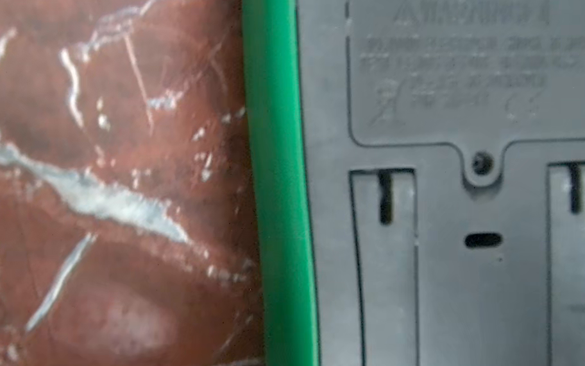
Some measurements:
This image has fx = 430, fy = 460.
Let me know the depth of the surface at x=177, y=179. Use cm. 9.8 centimeters
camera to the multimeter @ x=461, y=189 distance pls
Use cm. 9.7 centimeters
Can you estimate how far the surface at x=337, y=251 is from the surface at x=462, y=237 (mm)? 26 millimeters
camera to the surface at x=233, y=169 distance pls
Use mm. 108 millimeters
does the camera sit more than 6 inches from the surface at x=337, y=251 Nope
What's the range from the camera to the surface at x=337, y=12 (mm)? 87 millimeters
